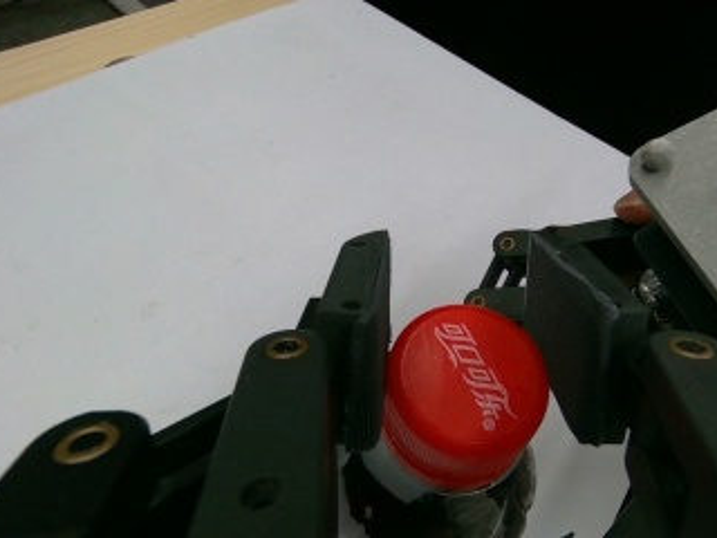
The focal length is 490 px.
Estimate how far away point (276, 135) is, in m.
0.39
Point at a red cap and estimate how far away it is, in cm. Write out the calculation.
Location: (467, 375)
Opposite edges: (386, 393), (544, 403)
Size in the image = sqrt((544 - 386)^2 + (403 - 393)^2) = 158 px
True size: about 2.9 cm
Distance from the camera = focal length * true size / size in the image = 490 * 2.9 / 158 = 9.0 cm
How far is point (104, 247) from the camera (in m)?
0.30
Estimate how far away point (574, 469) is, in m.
0.28
